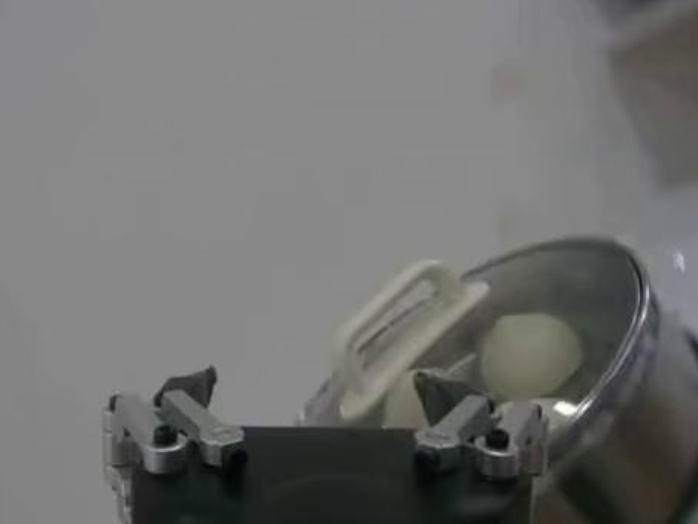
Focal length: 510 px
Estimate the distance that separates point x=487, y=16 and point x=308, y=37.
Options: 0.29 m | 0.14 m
0.29 m
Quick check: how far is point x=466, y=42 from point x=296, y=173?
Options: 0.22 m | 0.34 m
0.34 m
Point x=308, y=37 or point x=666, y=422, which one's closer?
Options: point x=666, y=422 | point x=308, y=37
point x=666, y=422
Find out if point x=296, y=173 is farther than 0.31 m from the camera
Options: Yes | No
Yes
